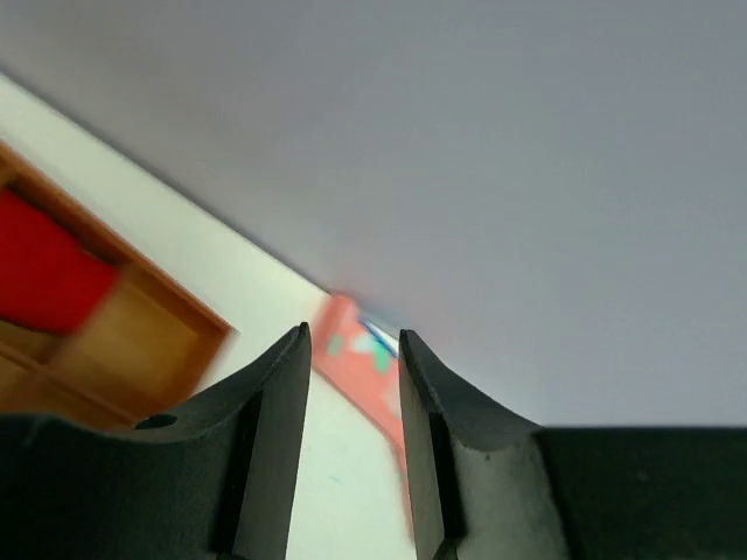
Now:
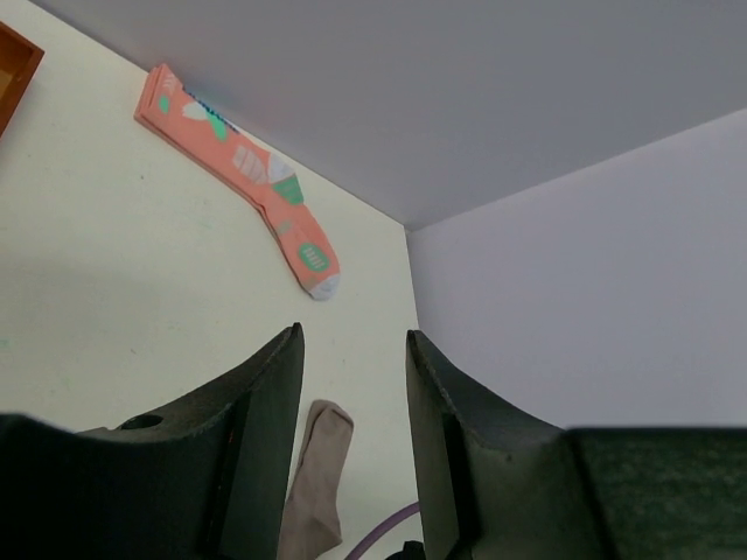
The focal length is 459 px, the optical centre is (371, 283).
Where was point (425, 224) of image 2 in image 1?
hidden
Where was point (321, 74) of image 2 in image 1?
[515, 340]
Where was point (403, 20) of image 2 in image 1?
[643, 338]
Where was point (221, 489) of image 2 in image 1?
on the gripper
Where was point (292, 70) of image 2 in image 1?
[483, 330]
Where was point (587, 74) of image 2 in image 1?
out of view
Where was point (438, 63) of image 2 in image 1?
[663, 371]
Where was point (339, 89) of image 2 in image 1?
[528, 352]
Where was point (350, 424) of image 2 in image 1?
out of view
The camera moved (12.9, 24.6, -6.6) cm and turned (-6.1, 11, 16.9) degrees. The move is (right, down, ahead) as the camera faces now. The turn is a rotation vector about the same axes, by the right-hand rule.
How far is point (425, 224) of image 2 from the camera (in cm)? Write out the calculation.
In image 1: hidden, so can't triangulate
Depth ≈ 103.2 cm
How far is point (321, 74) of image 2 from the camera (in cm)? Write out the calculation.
In image 1: (515, 340)
Lens distortion: small
Without the rotation = (515, 340) rotated by (6.1, -11, -16.9) degrees = (426, 260)
Disparity in y = 260 − 74 = 186 px
Pixels from centre = 260 − 283 = -23 px
Depth = (focal length × move down − pixels from centre × move ahead) / disparity = (459 × 24.6 − (-23) × (-6.6)) / 186 = (11291.4 − 151.8) / 186 = 11139.6 / 186 = 59.9 cm
